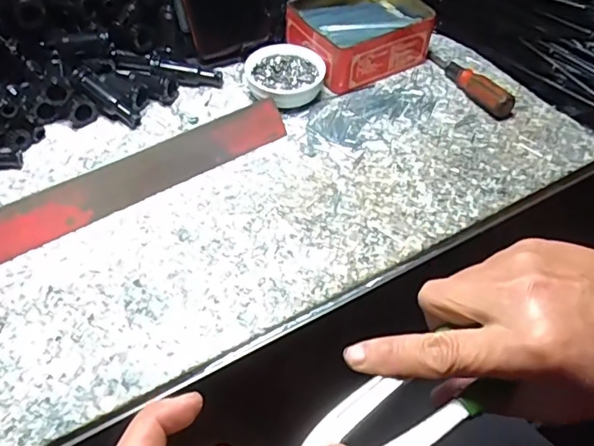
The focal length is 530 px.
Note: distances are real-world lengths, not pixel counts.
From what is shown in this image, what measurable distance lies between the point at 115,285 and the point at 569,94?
1.472 ft

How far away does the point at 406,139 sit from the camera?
46.7cm

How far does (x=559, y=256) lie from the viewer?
242 millimetres

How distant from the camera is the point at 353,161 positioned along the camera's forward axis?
44.7 centimetres

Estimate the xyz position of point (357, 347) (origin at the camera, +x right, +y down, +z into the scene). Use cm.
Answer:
(2.8, 5.7, 24.4)

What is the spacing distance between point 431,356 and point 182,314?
17.8 centimetres

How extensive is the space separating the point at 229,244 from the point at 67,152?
17.3 cm

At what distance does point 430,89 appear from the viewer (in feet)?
1.693

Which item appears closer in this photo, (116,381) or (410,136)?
(116,381)

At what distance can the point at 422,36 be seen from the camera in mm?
525

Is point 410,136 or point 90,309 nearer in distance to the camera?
point 90,309

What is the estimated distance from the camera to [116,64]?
0.509 metres

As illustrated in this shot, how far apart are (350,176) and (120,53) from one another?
259 mm

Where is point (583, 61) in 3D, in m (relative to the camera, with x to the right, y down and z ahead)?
(0.278, -0.157, 0.513)

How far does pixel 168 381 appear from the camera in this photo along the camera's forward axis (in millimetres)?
320

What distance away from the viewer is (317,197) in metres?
0.419

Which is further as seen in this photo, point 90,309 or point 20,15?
point 20,15

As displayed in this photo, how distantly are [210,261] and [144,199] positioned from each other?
0.081 m

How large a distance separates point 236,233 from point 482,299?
206mm

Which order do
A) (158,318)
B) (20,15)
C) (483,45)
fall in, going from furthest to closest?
(483,45) > (20,15) > (158,318)

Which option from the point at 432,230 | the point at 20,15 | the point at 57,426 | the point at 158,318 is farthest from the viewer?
the point at 20,15

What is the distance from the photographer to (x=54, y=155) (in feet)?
1.457

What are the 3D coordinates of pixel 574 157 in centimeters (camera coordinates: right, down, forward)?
(24.0, -5.7, 45.8)
